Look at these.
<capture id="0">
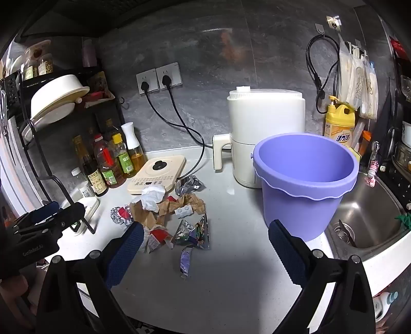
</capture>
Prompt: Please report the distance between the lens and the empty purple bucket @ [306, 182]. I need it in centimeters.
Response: 16.6 cm

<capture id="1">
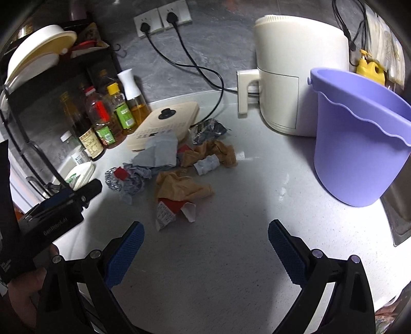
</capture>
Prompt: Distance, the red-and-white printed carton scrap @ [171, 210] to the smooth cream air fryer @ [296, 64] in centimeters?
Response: 31.0 cm

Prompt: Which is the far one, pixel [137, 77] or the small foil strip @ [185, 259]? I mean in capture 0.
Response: pixel [137, 77]

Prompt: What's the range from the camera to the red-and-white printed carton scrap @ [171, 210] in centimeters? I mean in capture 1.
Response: 21.0 cm

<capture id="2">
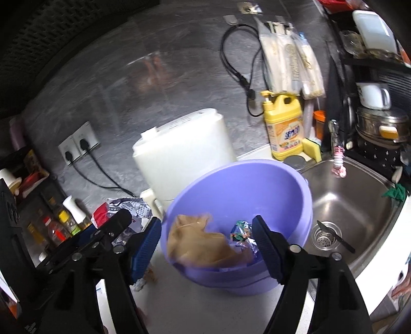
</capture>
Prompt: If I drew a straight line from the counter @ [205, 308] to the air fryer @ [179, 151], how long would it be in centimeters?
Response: 28.7 cm

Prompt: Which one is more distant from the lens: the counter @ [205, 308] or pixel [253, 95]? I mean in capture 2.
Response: pixel [253, 95]

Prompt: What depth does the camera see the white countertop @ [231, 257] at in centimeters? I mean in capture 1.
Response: 17.1 cm

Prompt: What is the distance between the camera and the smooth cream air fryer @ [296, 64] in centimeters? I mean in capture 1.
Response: 18.4 cm

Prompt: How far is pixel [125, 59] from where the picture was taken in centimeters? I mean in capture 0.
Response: 43.5 cm

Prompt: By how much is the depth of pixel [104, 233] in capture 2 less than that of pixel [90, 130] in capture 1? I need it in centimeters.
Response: 26.4 cm

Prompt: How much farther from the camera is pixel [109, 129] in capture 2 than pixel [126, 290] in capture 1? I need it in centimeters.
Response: 26.4 cm

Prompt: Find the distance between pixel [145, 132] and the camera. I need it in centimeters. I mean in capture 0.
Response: 61.2 cm

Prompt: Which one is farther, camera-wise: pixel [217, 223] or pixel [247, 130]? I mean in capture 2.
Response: pixel [247, 130]

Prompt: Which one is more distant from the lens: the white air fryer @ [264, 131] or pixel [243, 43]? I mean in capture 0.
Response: pixel [243, 43]

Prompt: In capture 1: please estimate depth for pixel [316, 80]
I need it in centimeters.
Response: 12.0 cm

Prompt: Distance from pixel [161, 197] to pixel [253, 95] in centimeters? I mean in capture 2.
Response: 38.9 cm

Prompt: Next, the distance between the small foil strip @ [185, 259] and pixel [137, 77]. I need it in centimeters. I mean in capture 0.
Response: 61.5 cm

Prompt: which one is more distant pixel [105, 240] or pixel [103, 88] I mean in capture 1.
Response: pixel [103, 88]

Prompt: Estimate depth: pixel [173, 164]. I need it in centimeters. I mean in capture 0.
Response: 57.1 cm

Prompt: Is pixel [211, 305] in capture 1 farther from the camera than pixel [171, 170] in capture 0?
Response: no

